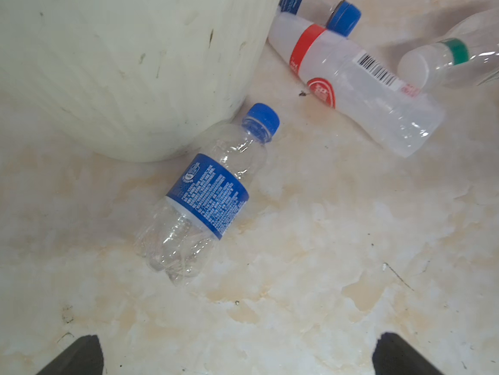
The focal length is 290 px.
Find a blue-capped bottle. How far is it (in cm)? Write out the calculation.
Pixel: (194, 213)
Edge pixels: (184, 170), (241, 207)
Size in pixels = √((241 − 184)² + (207 − 170)²) = 68 px
True size ≈ 5.2 cm
Distance = focal length × true size / size in pixels = 290 × 5.2 / 68 = 22.2 cm
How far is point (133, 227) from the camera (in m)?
0.263
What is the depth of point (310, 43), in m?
0.273
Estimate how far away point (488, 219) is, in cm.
29.4
